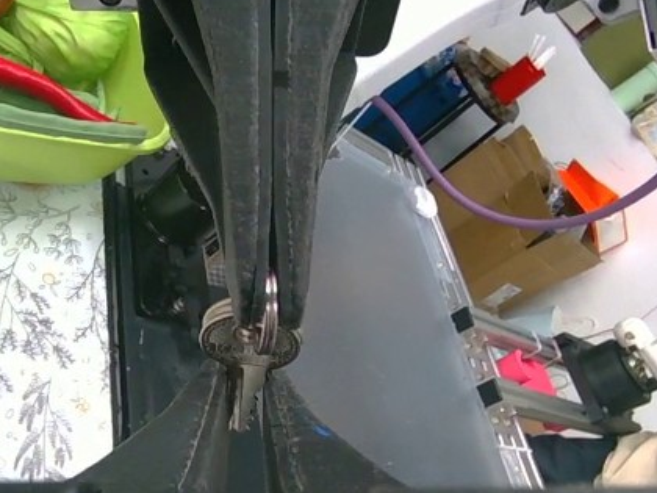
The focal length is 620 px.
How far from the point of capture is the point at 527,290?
2228mm

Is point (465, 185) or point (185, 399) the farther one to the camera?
point (465, 185)

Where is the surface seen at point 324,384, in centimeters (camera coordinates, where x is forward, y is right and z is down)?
(57.5, -0.4, 13.0)

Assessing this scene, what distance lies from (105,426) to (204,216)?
7.28 inches

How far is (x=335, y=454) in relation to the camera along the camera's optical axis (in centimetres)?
8.8

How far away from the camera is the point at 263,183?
0.10 meters

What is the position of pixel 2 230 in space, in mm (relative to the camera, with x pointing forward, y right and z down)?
(407, -228, -12)

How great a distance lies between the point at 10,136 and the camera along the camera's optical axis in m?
0.36

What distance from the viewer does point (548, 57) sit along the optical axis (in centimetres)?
240.8

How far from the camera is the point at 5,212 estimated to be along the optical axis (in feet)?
1.37

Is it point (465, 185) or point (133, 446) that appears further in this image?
point (465, 185)

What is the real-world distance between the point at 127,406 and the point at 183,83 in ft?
1.04

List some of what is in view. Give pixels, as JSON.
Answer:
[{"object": "ring", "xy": [271, 315]}]

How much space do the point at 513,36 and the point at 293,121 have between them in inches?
110.85

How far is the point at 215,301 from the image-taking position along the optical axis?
51.5cm

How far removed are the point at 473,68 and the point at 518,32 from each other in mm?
401

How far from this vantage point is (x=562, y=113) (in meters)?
2.52

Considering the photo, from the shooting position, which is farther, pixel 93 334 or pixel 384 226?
pixel 384 226
